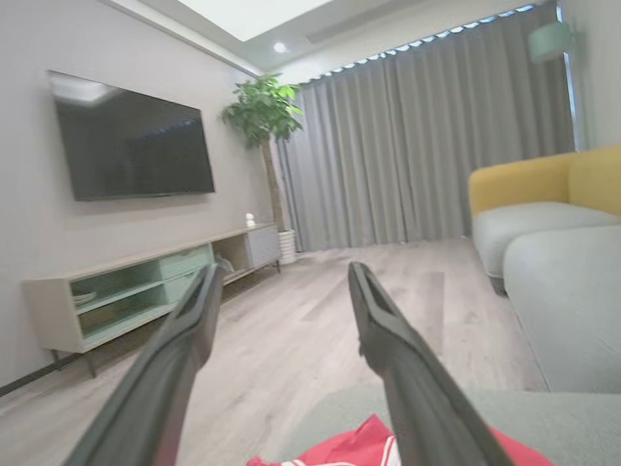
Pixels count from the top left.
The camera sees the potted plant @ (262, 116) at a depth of 314 centimetres.
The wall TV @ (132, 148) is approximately 74 centimetres in width.
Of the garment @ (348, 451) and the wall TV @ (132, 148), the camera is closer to the garment.
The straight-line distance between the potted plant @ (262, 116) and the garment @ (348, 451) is 320 centimetres.
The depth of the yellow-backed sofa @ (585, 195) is 191 centimetres.
